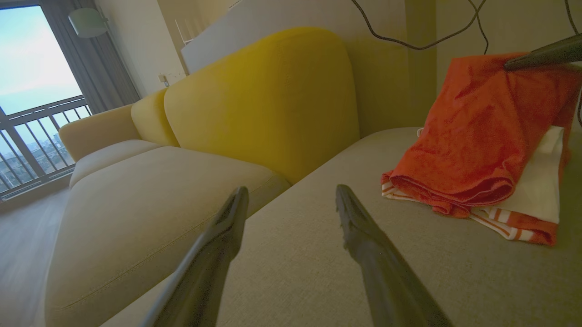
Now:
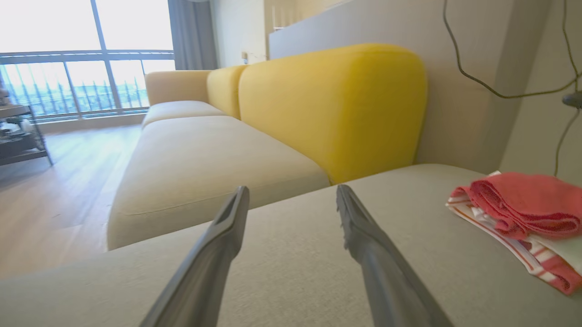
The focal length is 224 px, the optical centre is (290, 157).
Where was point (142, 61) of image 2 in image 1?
[51, 117]
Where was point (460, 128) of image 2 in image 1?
[390, 89]
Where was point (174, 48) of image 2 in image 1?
[84, 92]
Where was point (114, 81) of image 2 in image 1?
[27, 149]
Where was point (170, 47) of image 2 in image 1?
[79, 92]
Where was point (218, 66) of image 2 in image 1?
[140, 97]
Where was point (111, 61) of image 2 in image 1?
[16, 127]
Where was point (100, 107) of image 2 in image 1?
[20, 181]
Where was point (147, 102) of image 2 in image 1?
[71, 159]
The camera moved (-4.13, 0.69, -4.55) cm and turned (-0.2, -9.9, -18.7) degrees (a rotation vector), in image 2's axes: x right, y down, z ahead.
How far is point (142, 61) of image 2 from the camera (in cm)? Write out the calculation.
Match in image 1: (51, 117)
Lens distortion: too large to triangulate
Depth by eye ≈ 278.8 cm
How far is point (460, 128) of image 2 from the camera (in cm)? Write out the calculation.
Match in image 1: (390, 89)
Lens distortion: small
Without the rotation = (390, 89) rotated by (0.2, 9.9, 18.7) degrees = (460, 127)
Shift in y = 127 − 128 = -1 px, too small to triangulate
Depth by eye ≈ 60.1 cm
